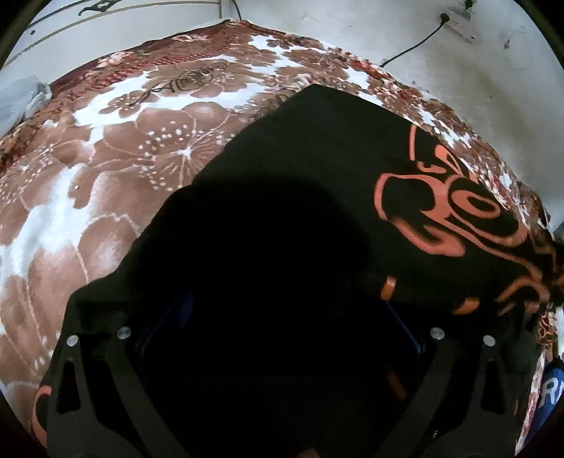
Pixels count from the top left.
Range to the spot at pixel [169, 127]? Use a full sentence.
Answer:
The camera is separated from the spot at pixel [169, 127] by 18.6 cm.
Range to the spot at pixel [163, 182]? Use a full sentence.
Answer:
The camera is separated from the spot at pixel [163, 182] by 14.3 cm.
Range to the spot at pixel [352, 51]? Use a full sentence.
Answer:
The camera is separated from the spot at pixel [352, 51] by 59.1 cm.
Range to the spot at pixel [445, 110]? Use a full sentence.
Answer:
The camera is separated from the spot at pixel [445, 110] by 54.4 cm.
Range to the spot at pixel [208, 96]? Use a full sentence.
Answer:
The camera is separated from the spot at pixel [208, 96] by 24.1 cm.
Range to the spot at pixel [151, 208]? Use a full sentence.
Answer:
The camera is separated from the spot at pixel [151, 208] by 12.6 cm.
